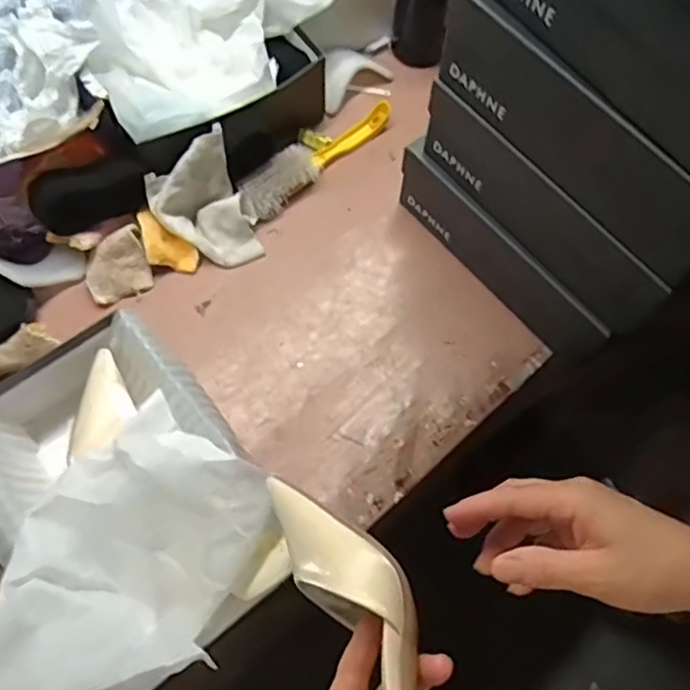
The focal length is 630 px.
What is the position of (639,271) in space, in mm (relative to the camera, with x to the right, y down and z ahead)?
(246, -61, 527)

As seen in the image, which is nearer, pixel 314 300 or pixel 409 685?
pixel 409 685

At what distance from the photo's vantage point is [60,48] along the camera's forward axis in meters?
0.62

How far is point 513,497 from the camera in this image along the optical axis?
36.7 cm

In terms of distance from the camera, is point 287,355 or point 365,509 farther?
point 287,355

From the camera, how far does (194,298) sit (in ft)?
2.33

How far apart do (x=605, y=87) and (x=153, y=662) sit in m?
0.51

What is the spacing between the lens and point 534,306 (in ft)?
2.22

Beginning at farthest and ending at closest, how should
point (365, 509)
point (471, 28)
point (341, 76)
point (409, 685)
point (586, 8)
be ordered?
point (341, 76)
point (365, 509)
point (471, 28)
point (586, 8)
point (409, 685)

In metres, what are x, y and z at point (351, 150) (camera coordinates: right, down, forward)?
(0.008, -0.249, 0.807)

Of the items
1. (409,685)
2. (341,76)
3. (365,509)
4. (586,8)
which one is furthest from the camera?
(341,76)

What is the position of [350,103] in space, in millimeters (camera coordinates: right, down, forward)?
(7, -316, 825)

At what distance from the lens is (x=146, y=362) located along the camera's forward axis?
22.96 inches

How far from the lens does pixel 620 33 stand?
1.370 ft

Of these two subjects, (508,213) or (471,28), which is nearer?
(471,28)

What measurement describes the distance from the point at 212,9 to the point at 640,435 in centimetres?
85.4

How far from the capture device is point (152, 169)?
27.28 inches

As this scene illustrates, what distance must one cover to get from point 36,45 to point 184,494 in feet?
1.54

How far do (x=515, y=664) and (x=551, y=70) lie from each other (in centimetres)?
108.5

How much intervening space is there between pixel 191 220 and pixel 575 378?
2.074ft

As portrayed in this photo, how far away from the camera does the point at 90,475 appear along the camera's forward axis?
50.5 centimetres

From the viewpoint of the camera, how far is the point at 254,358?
2.240 feet

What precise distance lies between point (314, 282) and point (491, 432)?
49.7 centimetres
